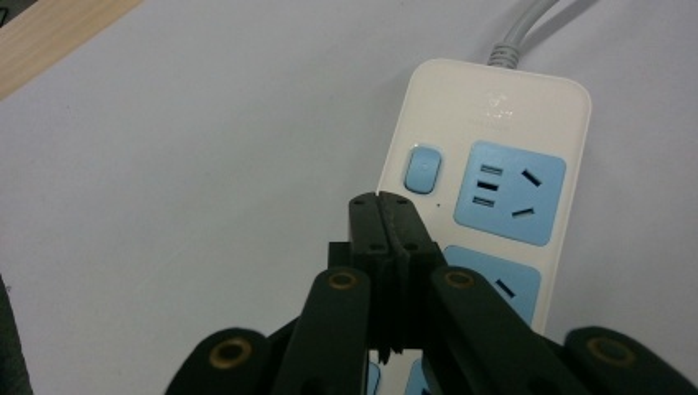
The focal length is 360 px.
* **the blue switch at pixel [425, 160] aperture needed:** 11 mm
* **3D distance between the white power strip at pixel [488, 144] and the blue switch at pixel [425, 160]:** 25 mm
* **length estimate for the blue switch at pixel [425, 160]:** 18 mm
